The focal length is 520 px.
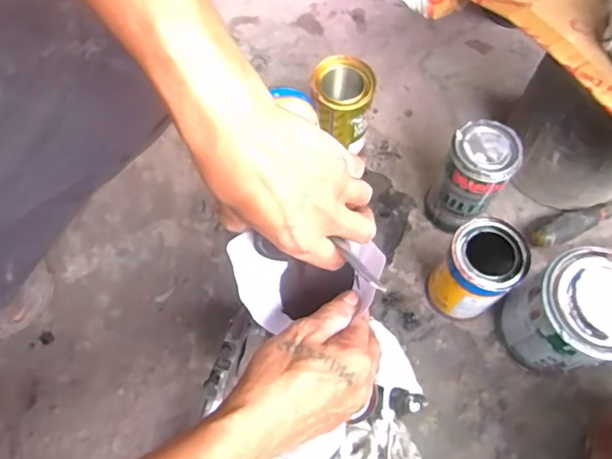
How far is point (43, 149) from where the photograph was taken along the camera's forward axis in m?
0.418

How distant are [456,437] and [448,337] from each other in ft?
0.346

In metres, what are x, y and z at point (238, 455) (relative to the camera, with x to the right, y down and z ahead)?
(-0.041, 0.137, 0.316)

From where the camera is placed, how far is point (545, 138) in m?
0.575

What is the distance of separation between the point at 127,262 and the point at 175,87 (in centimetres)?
40.5

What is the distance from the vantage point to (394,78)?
73.7cm

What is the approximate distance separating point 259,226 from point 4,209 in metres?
0.237

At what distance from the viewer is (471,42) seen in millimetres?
756

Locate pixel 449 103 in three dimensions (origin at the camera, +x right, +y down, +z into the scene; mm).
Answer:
(198, -173, 716)

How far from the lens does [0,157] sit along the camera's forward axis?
0.400 m

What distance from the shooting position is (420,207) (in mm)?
654

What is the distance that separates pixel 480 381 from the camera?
22.67 inches

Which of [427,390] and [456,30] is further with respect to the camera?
[456,30]

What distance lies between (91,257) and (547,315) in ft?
1.706

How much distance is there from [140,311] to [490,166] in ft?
1.410

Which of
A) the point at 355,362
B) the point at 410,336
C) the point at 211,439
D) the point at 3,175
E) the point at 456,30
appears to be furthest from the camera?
the point at 456,30

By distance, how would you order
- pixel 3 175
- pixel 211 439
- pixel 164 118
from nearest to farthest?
pixel 211 439, pixel 3 175, pixel 164 118

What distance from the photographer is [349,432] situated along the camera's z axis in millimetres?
521

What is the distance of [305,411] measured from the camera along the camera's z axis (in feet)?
1.144

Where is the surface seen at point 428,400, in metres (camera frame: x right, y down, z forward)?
(0.133, 0.186, 0.564)

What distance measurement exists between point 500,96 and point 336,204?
1.514 ft

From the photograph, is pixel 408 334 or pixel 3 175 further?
pixel 408 334

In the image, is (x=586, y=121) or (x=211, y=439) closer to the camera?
(x=211, y=439)
